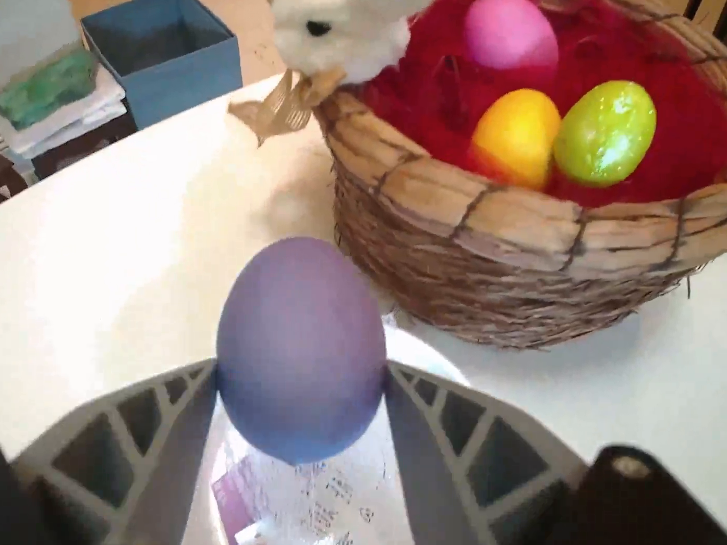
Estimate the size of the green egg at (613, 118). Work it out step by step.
True span ≈ 4.4 cm
Opposite edges: (581, 183), (632, 81)
Span in the image = √((632 - 581)² + (183 - 81)²) = 114 px
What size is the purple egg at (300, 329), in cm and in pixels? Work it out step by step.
True span ≈ 5.6 cm
Opposite edges: (296, 237), (306, 463)
Span in the image = √((306 - 296)² + (463 - 237)²) = 226 px
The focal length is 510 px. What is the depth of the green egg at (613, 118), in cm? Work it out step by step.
Depth = focal length × true span / span in the image = 510 × 4.4 / 114 = 19.7 cm
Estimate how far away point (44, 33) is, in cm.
127.9
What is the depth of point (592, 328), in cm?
25.4
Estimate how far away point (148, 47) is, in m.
1.523
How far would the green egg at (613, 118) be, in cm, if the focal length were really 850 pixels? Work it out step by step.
Depth = focal length × true span / span in the image = 850 × 4.4 / 114 = 32.8 cm
